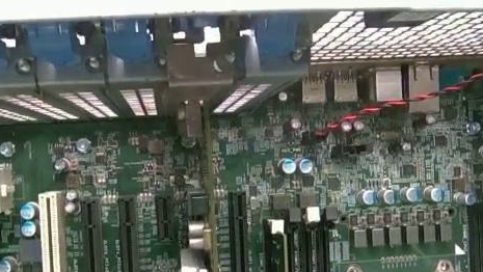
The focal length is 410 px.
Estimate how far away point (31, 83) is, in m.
0.121
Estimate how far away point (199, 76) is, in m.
0.124
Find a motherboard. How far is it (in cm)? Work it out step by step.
Position in the image: (336, 226)
Opposite edges: (12, 211), (469, 226)
Span in the image = sqrt((469 - 12)**2 + (226 - 211)**2) = 457 px
Actual span ~ 26.6 cm
Distance from the camera = focal length * actual span / span in the image = 410 * 26.6 / 457 = 23.9 cm
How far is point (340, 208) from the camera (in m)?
0.237
